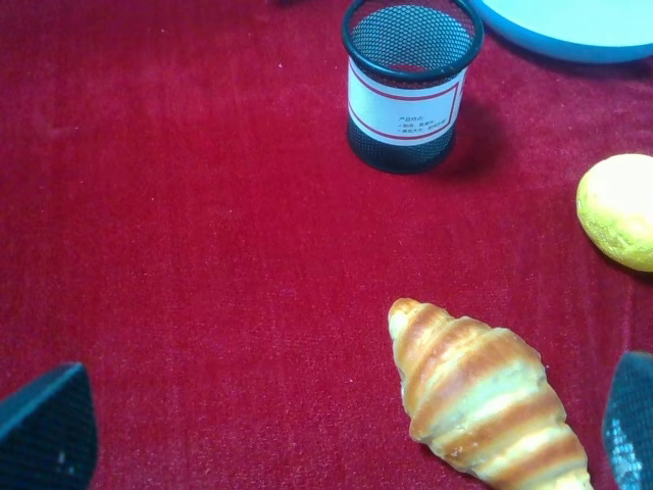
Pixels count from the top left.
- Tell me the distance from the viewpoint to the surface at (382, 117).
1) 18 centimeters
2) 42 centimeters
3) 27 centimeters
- 2
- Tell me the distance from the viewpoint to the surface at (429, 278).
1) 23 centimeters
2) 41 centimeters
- 2
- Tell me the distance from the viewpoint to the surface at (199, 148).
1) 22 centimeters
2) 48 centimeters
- 2
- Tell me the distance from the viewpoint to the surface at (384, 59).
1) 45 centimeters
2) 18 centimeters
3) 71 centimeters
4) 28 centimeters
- 1
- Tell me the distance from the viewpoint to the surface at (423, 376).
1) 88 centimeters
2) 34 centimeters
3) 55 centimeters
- 2
